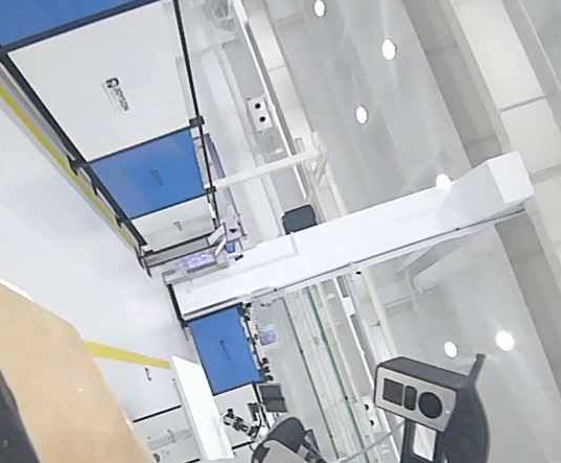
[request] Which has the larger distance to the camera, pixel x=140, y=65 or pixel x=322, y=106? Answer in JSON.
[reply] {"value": "pixel x=322, y=106"}
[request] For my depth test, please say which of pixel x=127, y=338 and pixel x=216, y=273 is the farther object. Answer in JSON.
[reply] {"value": "pixel x=216, y=273"}
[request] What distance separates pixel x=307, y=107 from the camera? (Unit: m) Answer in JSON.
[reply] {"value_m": 10.0}
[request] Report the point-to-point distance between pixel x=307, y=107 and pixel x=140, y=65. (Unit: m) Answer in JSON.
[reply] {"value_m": 6.9}
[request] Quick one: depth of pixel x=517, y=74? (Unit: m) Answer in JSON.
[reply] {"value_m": 8.2}
